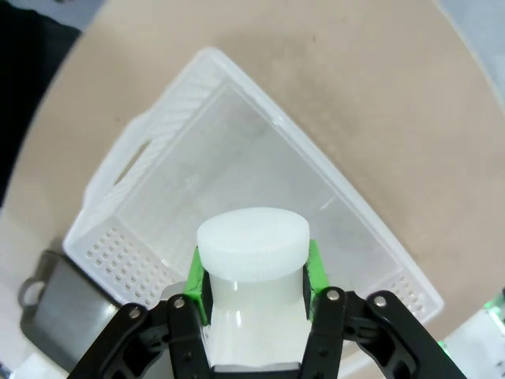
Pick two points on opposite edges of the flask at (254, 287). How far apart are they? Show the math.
Actual size ≈ 4.2 cm
Edge pixels: (211, 288), (302, 286)
Apparent size = √((302 - 211)² + (288 - 286)²) = 91 px
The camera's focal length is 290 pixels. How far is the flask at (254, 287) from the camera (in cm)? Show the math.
Depth = focal length · actual size / apparent size = 290 · 4.2 / 91 = 13.4 cm
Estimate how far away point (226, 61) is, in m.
0.158
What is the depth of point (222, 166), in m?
0.260
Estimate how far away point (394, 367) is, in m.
0.080
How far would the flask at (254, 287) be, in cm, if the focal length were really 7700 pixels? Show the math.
Depth = focal length · actual size / apparent size = 7700 · 4.2 / 91 = 355.4 cm
